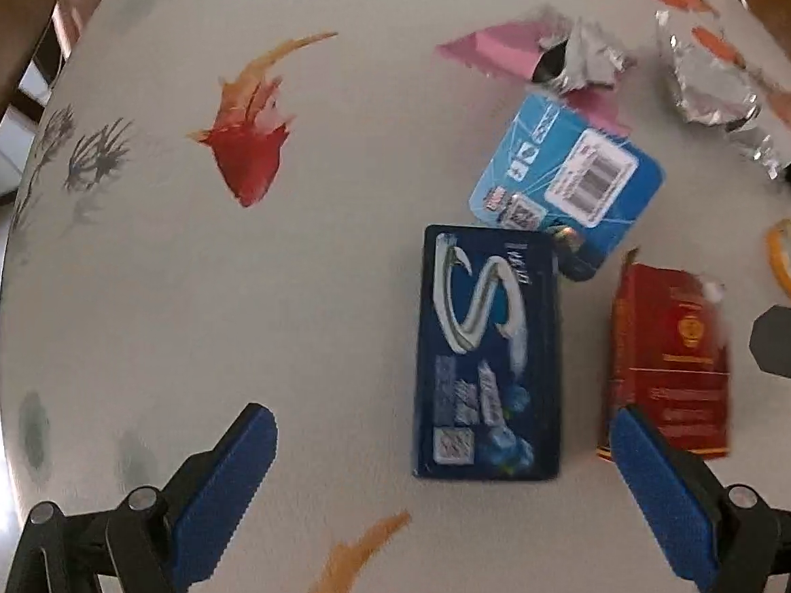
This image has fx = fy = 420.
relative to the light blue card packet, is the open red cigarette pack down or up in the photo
down
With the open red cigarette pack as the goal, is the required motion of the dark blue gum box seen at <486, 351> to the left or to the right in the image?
right
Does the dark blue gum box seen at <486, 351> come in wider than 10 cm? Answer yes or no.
no
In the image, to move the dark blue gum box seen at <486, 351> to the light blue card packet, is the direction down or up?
up
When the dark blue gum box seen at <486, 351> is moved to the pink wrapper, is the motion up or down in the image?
up
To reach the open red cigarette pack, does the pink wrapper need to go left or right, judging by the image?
right
